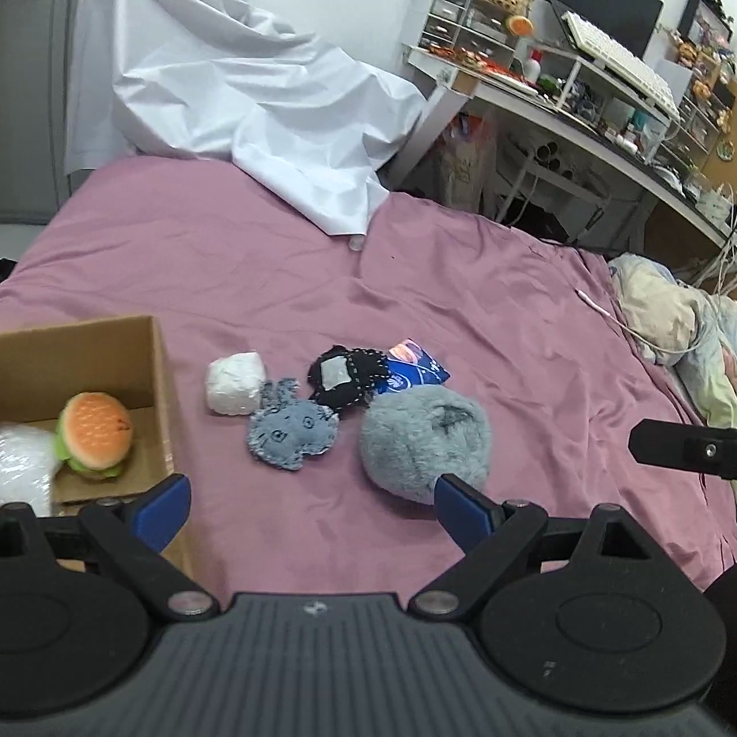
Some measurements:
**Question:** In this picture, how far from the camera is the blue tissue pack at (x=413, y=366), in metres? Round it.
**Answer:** 0.35 m

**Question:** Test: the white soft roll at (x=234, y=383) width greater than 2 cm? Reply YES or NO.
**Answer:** YES

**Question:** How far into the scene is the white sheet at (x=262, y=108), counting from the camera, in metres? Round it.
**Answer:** 0.60 m

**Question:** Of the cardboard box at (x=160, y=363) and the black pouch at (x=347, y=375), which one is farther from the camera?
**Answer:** the black pouch

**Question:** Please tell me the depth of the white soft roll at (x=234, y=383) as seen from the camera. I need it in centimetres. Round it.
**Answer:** 30 cm

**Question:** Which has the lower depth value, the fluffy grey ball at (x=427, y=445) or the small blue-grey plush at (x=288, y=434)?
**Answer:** the fluffy grey ball

